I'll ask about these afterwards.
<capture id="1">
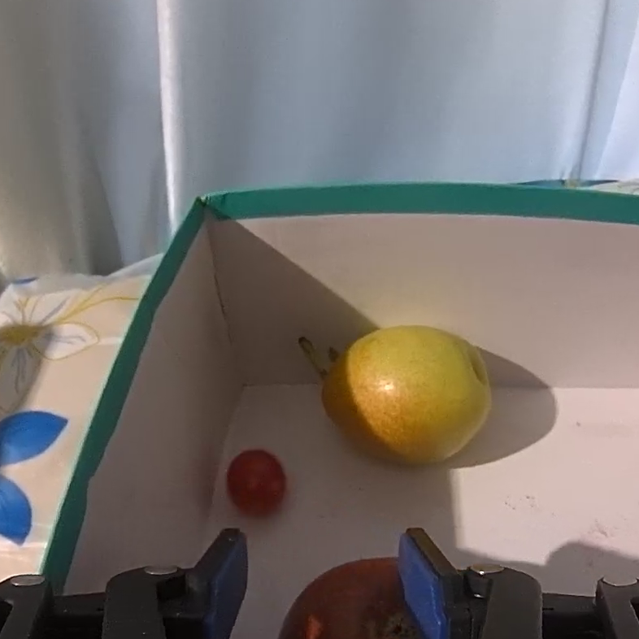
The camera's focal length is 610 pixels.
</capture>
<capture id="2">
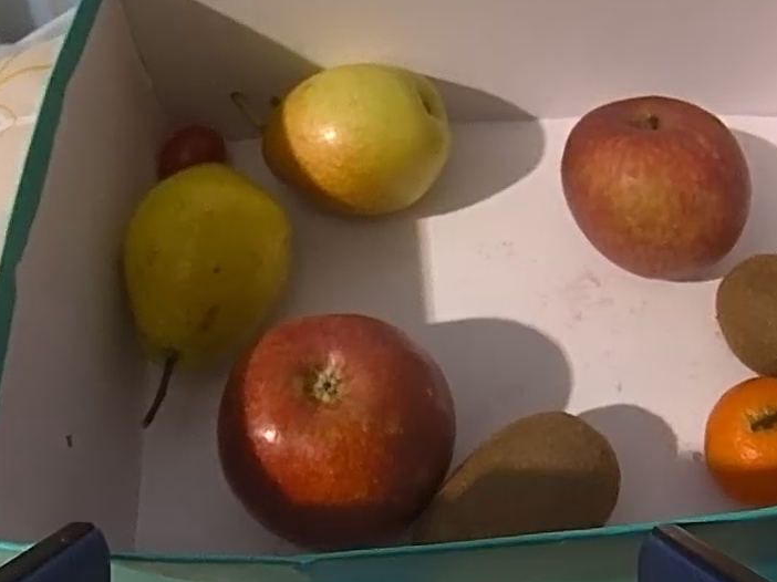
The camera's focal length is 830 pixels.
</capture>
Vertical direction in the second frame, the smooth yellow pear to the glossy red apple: down.
